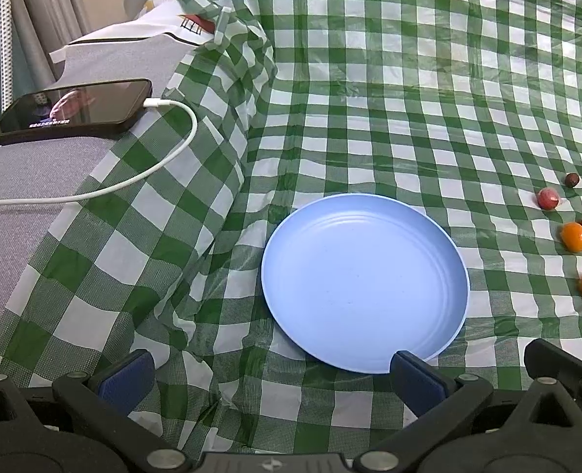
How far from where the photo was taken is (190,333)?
29.8 cm

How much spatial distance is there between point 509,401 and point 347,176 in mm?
387

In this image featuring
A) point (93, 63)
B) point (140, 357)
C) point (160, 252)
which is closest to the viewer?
point (140, 357)

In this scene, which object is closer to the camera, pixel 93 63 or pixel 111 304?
pixel 111 304

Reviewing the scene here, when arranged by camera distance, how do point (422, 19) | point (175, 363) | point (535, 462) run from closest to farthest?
1. point (535, 462)
2. point (175, 363)
3. point (422, 19)

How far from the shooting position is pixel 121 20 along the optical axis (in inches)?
29.84

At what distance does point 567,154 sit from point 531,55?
0.640 feet

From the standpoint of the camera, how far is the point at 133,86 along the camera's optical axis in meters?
0.29

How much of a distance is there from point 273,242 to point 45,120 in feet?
0.81

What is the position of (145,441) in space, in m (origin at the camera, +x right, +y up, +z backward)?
(-0.029, -0.040, -0.059)

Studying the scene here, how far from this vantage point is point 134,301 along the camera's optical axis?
21.4 cm

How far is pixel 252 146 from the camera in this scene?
487 mm

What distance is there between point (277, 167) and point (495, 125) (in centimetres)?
37.3

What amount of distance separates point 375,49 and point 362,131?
6.56 inches

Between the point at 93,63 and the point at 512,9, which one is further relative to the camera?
the point at 512,9

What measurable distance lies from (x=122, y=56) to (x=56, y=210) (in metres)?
0.24

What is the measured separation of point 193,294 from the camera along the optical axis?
321mm

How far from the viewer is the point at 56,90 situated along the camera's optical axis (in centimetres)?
29.1

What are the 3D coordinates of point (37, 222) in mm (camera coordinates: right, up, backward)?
(-168, 12, -199)

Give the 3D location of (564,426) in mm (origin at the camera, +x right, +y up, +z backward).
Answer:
(69, -45, -61)

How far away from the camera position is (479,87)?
53.4 centimetres

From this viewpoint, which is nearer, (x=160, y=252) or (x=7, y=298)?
(x=7, y=298)

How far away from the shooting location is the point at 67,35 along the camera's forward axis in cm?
67.2
